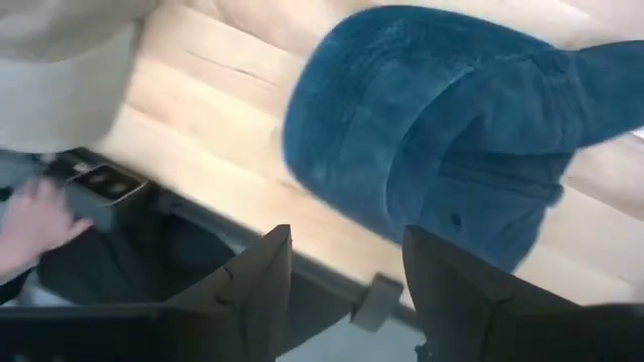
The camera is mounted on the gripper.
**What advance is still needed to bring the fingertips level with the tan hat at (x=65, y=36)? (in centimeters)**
14.7 centimeters ahead.

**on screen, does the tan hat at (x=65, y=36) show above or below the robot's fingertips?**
In the image, the tan hat at (x=65, y=36) is above the robot's fingertips.

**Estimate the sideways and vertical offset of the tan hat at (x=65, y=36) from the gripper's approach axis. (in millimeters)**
It's 186 millimeters to the left and 72 millimeters up in the gripper's frame.

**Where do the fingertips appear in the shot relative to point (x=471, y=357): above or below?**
The fingertips appear above point (x=471, y=357) in the shot.

